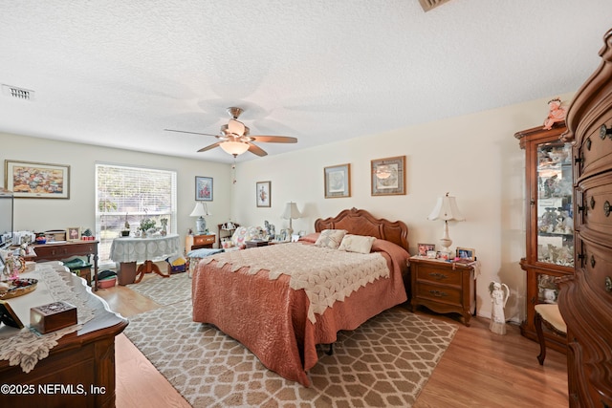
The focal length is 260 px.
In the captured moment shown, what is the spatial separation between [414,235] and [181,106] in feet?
11.4

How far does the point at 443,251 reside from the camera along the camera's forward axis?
10.7 feet

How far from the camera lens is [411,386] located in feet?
6.30

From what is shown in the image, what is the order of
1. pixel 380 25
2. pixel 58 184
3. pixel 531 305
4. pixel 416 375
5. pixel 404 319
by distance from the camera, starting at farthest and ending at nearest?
pixel 58 184, pixel 404 319, pixel 531 305, pixel 416 375, pixel 380 25

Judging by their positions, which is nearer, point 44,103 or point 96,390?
point 96,390

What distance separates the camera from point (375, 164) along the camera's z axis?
409 cm

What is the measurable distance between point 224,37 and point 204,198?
5.02 m

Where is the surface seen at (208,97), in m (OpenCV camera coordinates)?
(-1.02, -1.11, 2.68)

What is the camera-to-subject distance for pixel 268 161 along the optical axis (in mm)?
5828

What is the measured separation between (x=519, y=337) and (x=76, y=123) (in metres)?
5.91

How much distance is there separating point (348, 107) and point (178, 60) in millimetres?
1809

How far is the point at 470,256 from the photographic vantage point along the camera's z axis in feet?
10.2

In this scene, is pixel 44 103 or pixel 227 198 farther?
pixel 227 198

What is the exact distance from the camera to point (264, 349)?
2.16 meters

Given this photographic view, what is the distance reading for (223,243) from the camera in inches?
214

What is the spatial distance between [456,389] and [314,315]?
3.80ft

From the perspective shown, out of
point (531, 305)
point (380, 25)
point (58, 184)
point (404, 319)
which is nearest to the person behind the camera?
point (380, 25)

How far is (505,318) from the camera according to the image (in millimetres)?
2938

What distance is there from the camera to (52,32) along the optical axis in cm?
168

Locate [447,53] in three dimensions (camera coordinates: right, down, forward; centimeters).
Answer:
(108, -116, 196)

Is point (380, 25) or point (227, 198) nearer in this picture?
point (380, 25)

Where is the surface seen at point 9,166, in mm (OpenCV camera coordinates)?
(-4529, -569, 3900)

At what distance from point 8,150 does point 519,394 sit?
6785 millimetres
